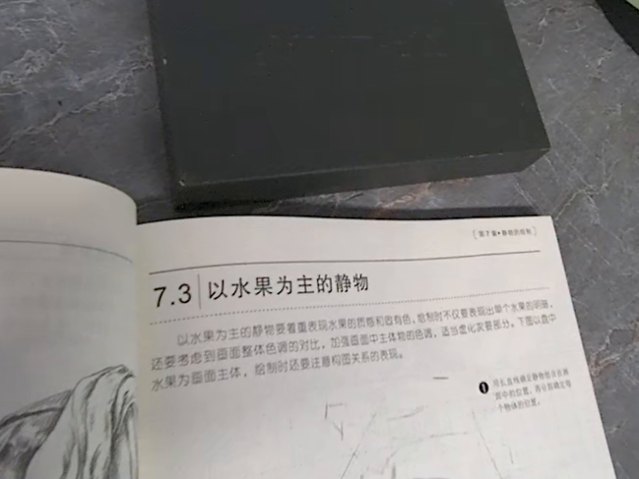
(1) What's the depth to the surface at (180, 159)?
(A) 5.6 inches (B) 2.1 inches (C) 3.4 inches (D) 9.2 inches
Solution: (D) 9.2 inches
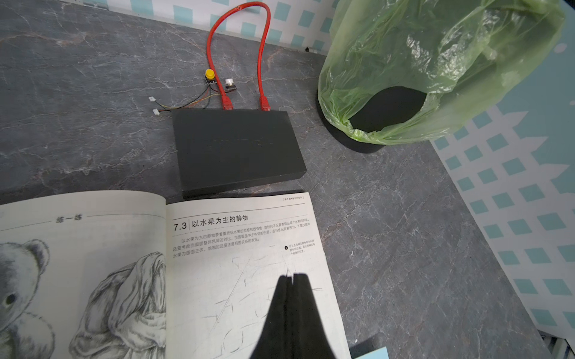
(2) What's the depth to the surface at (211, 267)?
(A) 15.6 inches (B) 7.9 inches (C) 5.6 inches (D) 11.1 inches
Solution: (B) 7.9 inches
